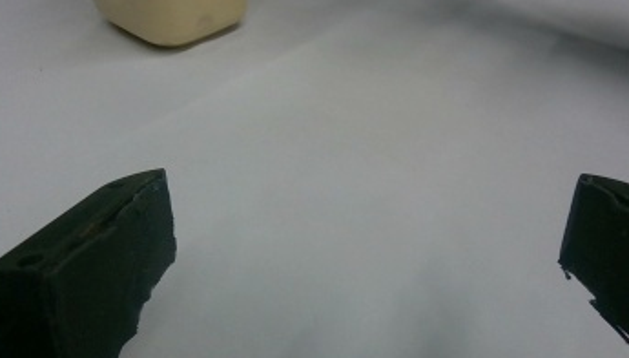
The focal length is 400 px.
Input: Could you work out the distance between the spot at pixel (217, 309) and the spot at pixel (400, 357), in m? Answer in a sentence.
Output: The actual distance between the spot at pixel (217, 309) and the spot at pixel (400, 357) is close to 0.066 metres.
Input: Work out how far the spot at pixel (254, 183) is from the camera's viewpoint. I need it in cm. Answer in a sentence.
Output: The spot at pixel (254, 183) sits 18.7 centimetres from the camera.
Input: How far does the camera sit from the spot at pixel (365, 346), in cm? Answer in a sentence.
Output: Seen from the camera, the spot at pixel (365, 346) lies at a depth of 13.8 centimetres.
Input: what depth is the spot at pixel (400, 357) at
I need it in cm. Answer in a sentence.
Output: The depth of the spot at pixel (400, 357) is 13.6 centimetres.
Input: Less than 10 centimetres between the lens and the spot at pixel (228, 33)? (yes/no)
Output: no
